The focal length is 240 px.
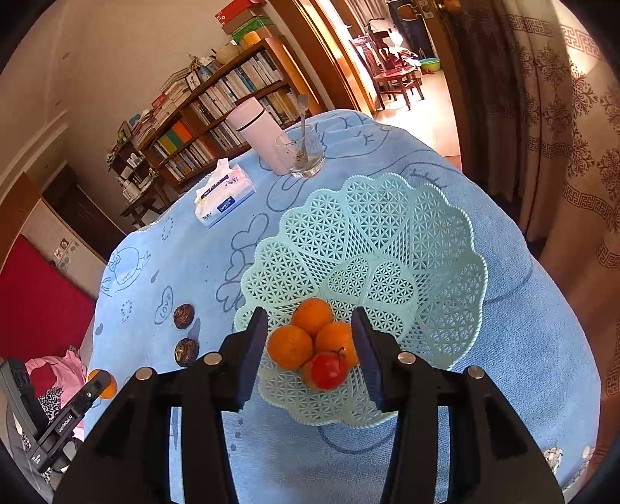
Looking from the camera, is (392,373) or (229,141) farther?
(229,141)

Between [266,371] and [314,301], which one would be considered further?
[314,301]

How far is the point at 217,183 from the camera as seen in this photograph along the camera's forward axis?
0.45m

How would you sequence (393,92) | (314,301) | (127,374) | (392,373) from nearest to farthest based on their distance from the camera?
(392,373), (314,301), (127,374), (393,92)

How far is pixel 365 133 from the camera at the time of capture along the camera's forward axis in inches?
15.08

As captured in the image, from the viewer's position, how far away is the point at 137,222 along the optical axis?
2.68m

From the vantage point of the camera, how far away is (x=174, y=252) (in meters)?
0.48

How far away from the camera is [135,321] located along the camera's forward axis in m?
0.40

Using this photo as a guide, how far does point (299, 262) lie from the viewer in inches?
10.22

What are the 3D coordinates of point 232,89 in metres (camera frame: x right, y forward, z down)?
(-0.461, 1.142, -0.985)

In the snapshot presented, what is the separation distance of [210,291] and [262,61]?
4.129 feet

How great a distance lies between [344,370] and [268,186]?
0.38 m

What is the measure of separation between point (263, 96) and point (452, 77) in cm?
106.2

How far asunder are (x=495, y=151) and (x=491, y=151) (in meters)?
0.02

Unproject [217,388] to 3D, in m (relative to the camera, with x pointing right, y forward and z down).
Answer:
(-0.030, 0.064, 0.044)

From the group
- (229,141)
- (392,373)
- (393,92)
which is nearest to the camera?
(392,373)

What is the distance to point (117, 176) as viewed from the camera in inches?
88.34

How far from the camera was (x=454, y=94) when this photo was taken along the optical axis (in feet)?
1.49

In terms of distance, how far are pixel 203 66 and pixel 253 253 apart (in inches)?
56.73

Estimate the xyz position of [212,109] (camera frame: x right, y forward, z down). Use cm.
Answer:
(-64.9, 129.8, -95.2)

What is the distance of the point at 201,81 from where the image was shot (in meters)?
1.10

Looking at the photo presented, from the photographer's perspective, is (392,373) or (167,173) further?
(167,173)

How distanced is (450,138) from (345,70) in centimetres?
99.5
